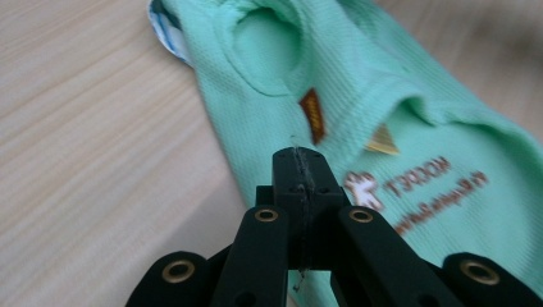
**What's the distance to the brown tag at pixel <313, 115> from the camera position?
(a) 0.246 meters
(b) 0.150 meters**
(b)

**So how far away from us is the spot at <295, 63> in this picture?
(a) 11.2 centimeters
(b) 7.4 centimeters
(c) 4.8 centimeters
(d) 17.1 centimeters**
(d)

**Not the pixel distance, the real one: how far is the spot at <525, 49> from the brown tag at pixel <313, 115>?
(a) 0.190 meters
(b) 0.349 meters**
(a)

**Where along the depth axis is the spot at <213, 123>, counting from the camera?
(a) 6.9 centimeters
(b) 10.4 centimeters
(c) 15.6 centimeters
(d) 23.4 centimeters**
(c)

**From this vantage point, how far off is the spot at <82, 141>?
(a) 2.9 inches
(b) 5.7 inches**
(b)

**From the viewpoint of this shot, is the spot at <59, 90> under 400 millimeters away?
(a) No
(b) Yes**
(b)

